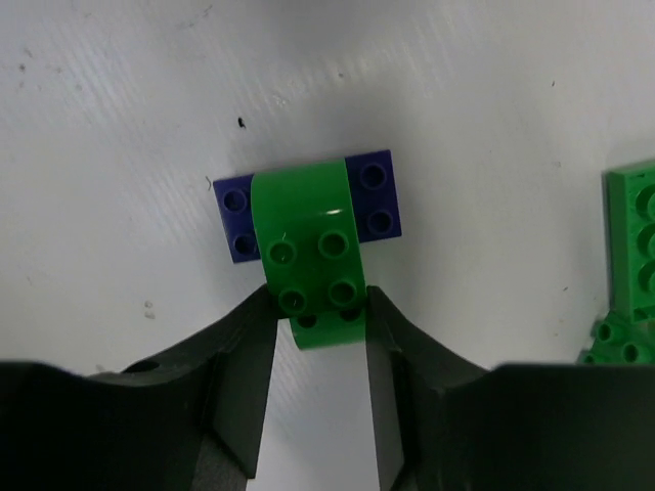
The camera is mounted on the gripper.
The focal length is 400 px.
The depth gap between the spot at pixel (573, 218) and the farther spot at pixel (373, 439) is 3.4 cm.
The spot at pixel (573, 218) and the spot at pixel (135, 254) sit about 18.0 cm from each other.
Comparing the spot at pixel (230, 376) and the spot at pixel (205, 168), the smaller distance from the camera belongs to the spot at pixel (230, 376).
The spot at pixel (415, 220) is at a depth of 16.2 cm.
